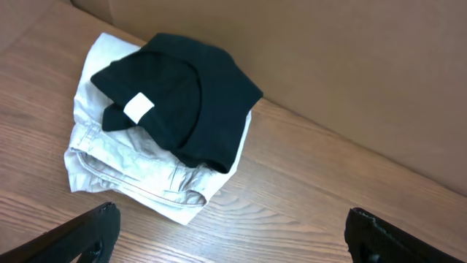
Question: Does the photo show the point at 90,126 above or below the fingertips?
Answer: Above.

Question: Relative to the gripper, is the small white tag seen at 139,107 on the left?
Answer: Yes.

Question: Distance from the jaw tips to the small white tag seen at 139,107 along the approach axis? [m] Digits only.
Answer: 0.224

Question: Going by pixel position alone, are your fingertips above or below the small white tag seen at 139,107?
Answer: Below.

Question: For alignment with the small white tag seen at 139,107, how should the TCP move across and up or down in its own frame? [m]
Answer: left by 0.125 and down by 0.036

